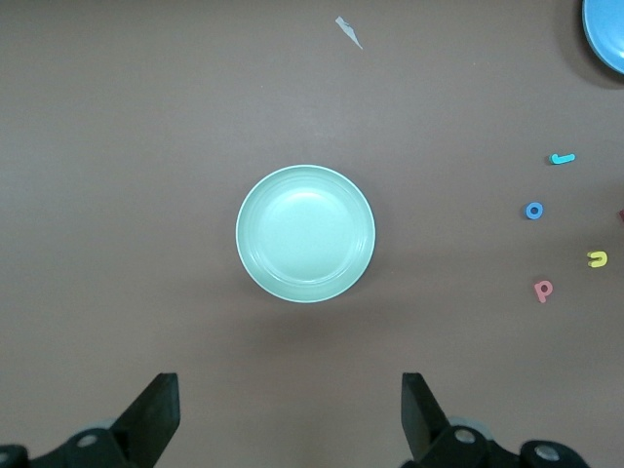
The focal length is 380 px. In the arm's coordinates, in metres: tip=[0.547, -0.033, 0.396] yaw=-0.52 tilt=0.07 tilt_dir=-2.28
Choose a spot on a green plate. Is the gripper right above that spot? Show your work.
Green plate: at (305, 232)
Spot straight below the gripper: (312, 237)
Error right in the picture ≈ -0.009 m
Error up in the picture ≈ 0.008 m
Picture right, in the arm's axes = (cos(yaw), sin(yaw)) = (cos(-0.52), sin(-0.52)) = (0.868, -0.497)
Picture up, in the arm's axes = (-sin(yaw), cos(yaw)) = (0.497, 0.868)
Move = error right × picture right + error up × picture up = -0.009 × (0.868, -0.497) + 0.008 × (0.497, 0.868) = (-0.004, 0.011) m
Goal = tip + move = (0.547, -0.033) + (-0.004, 0.011) = (0.543, -0.022) m
Distance to move = √((-0.004)² + 0.011²) = 0.012 m
Lined up (within 0.02 m)? 0.012 < 0.02, so yes
